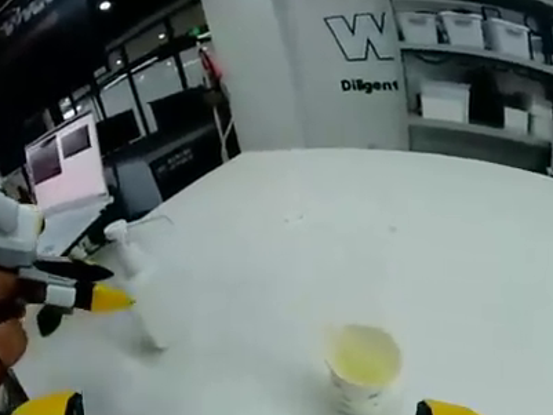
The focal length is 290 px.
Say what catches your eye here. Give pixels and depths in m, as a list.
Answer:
- pale paper cup [364, 367]: 0.239 m

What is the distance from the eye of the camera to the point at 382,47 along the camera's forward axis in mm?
2276

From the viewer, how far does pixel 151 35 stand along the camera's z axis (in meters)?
3.241

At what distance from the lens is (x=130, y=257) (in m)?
0.327

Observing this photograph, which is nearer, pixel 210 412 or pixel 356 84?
pixel 210 412

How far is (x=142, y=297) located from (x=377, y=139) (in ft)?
9.008

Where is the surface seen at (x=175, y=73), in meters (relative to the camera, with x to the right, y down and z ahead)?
(-1.239, -1.840, 3.436)

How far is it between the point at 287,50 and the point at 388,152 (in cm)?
187.1

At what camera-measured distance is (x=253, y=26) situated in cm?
234.8

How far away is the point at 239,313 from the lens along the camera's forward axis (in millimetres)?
416

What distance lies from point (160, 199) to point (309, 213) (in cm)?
193.5

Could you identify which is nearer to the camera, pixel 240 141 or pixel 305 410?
pixel 305 410

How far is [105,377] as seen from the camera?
12.60 inches

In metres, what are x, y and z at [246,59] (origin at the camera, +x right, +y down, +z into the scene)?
(-0.235, -1.422, 2.522)

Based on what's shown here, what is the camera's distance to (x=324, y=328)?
364 millimetres

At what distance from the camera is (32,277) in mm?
215

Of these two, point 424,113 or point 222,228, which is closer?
point 222,228

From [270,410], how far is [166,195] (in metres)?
2.311
